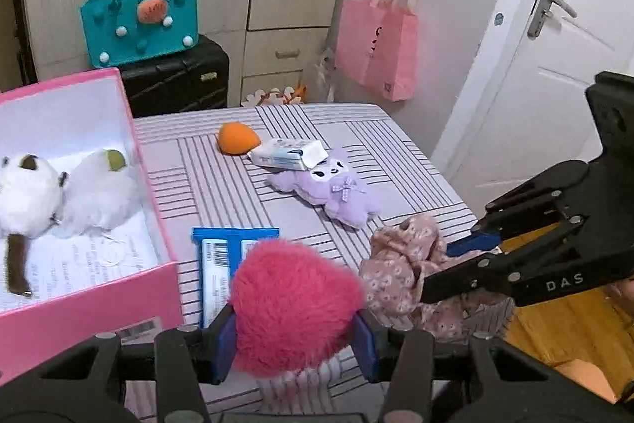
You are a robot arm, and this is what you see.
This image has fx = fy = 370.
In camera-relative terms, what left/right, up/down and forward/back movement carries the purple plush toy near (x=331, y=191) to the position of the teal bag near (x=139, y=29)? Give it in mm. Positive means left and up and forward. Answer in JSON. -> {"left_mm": 413, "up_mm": 442, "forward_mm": 377}
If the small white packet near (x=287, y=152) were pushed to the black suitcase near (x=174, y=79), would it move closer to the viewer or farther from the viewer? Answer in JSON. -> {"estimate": "farther"}
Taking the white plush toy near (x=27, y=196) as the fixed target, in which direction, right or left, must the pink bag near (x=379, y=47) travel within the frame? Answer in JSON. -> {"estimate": "left"}
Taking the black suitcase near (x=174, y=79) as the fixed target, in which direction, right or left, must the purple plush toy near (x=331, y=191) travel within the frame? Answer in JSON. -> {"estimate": "left"}
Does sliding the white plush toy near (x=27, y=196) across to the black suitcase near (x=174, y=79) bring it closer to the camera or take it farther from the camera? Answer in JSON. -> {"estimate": "farther"}
